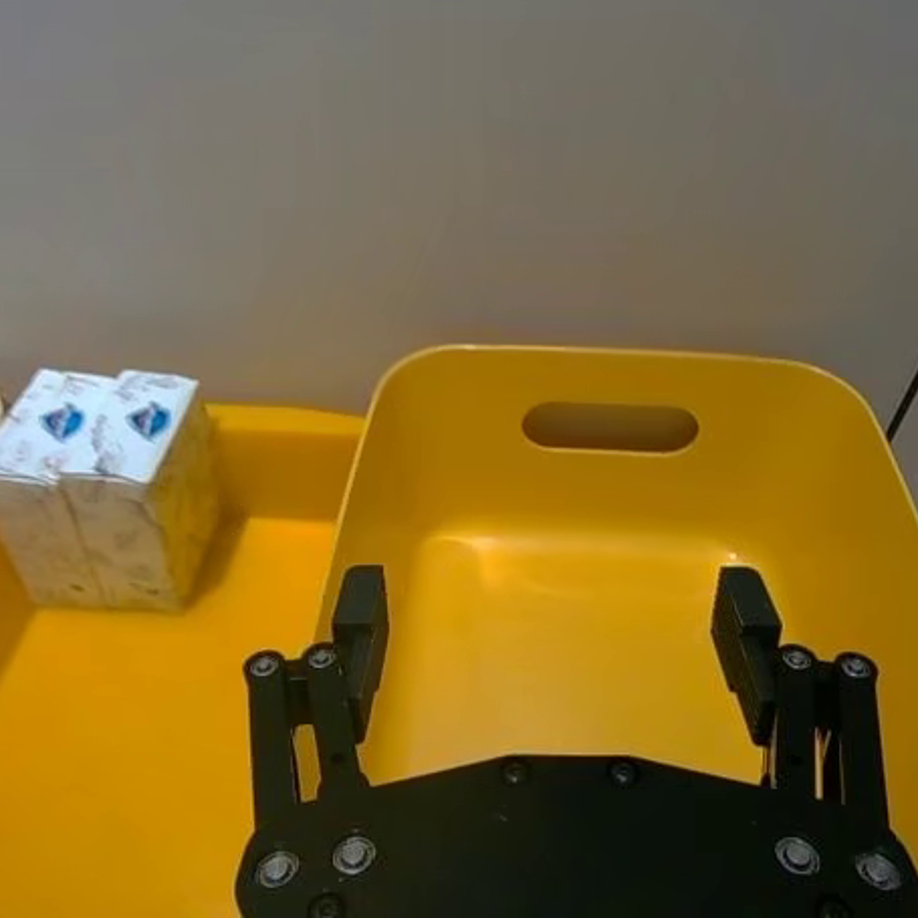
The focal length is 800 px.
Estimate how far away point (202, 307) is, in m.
0.348
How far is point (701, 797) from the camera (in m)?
0.114
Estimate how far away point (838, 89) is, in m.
0.262
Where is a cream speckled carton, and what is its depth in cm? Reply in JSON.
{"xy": [140, 483], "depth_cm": 30.5}
